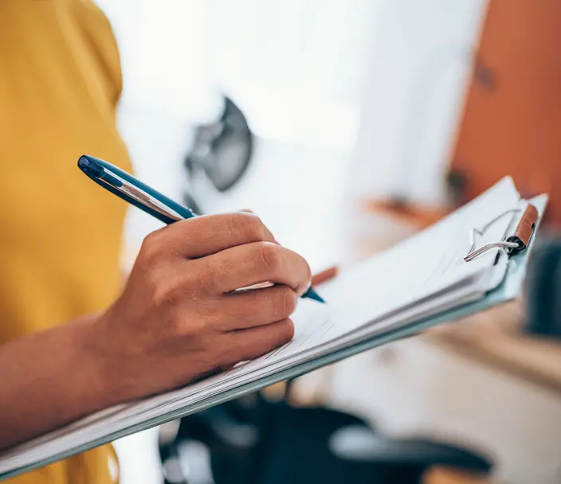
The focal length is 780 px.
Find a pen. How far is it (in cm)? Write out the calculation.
Position in the image: (143, 197)
Opposite edges: (78, 159), (322, 298)
Size in the image = √((322 - 78)² + (298 - 159)²) = 281 px
Physical size ≈ 14.4 cm
Depth = focal length × physical size / size in the image = 780 × 14.4 / 281 = 40.0 cm
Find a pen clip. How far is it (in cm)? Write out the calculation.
Position in the image: (143, 197)
Opposite edges: (102, 177), (182, 220)
Size in the image = √((182 - 102)² + (220 - 177)²) = 91 px
Physical size ≈ 4.7 cm
Depth = focal length × physical size / size in the image = 780 × 4.7 / 91 = 40.3 cm
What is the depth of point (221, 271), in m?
0.38
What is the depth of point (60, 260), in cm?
53.9
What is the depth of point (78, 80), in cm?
57.5
